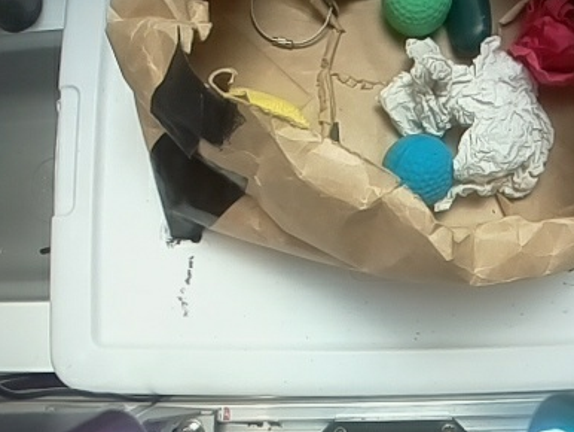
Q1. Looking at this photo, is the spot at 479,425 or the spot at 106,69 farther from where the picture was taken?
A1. the spot at 106,69

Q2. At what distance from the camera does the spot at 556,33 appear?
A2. 25 cm

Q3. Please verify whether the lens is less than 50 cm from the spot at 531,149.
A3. yes

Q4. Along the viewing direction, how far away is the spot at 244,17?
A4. 30 cm

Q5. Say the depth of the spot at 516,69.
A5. 26 cm

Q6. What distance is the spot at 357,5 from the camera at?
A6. 29 cm

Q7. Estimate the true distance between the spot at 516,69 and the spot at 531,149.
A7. 5 cm

